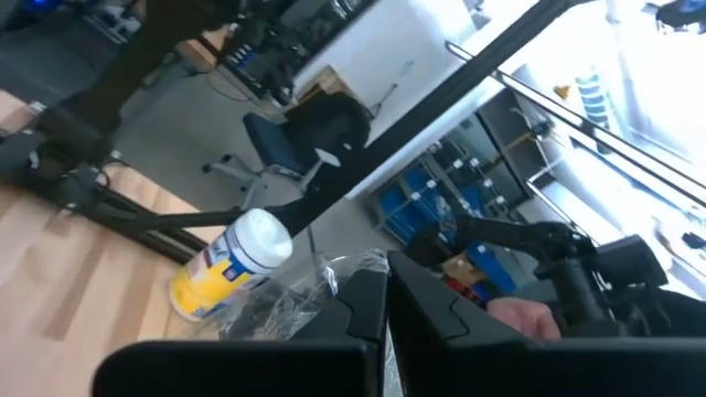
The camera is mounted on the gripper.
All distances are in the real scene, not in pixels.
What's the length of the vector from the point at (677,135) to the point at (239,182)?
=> ~361 cm
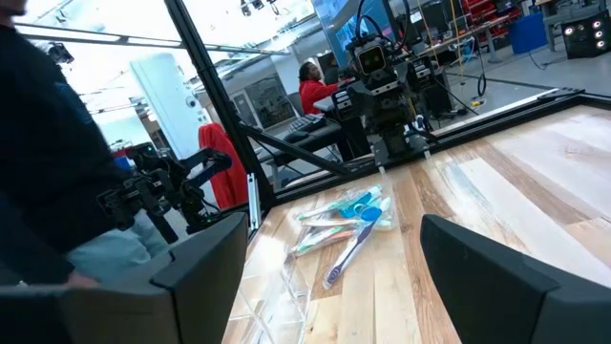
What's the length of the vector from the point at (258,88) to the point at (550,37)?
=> ~479 cm
